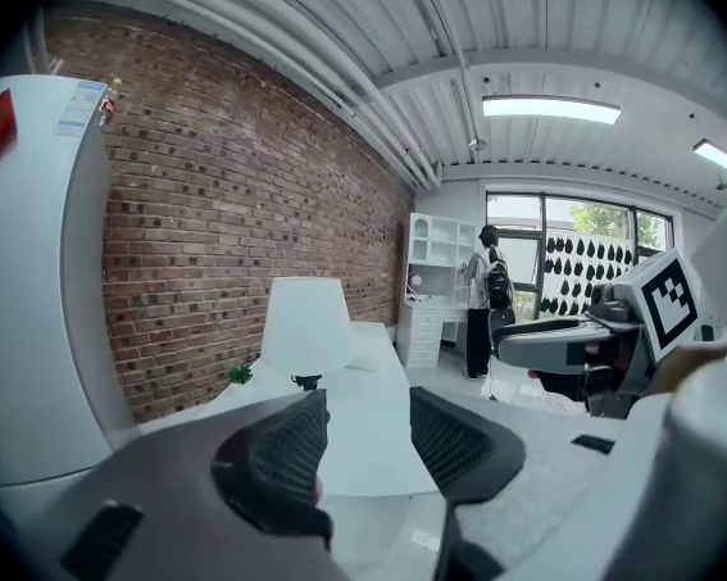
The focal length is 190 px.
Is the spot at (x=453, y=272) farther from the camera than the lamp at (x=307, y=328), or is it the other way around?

spot at (x=453, y=272)

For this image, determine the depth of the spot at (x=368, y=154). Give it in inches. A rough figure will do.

75

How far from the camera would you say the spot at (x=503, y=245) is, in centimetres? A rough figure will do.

266

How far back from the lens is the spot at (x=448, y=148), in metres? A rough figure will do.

2.25

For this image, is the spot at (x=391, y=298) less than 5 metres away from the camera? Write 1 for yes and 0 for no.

1

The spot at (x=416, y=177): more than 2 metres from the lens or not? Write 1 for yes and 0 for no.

1

